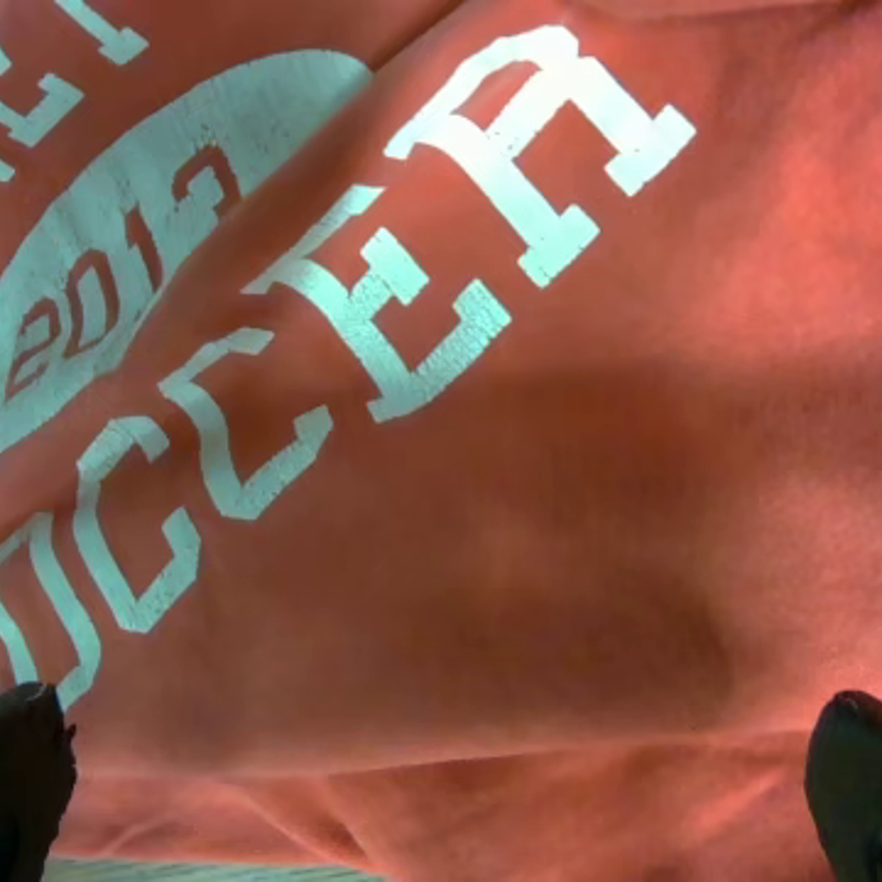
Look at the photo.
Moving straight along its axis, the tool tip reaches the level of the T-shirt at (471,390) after 2.7 in.
